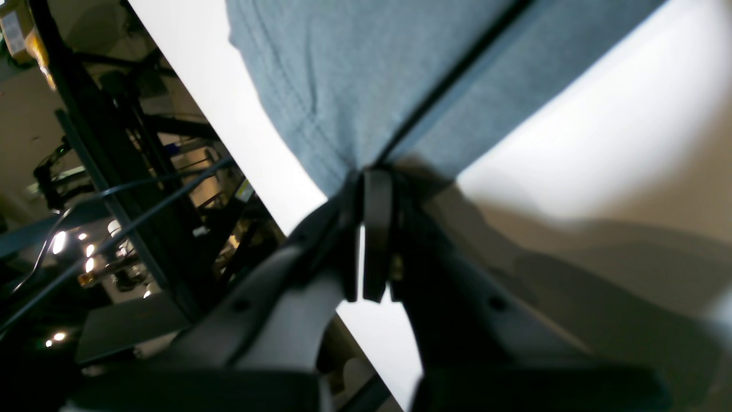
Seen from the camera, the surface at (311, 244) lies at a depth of 8.3 centimetres.
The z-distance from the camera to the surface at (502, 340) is 5.6 centimetres.
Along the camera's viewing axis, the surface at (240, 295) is 6.7 centimetres out.
